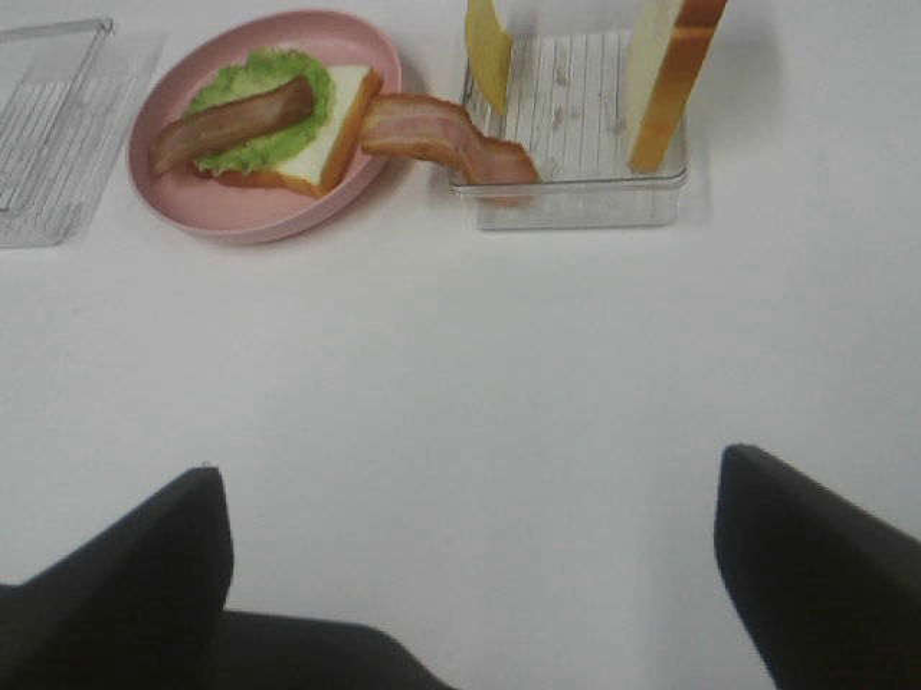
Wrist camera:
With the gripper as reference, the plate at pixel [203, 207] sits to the left.
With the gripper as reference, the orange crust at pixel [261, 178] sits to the left.
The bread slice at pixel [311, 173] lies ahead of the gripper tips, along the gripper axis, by 14.5 in.
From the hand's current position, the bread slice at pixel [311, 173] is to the left.
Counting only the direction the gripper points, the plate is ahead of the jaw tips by 15.4 in.
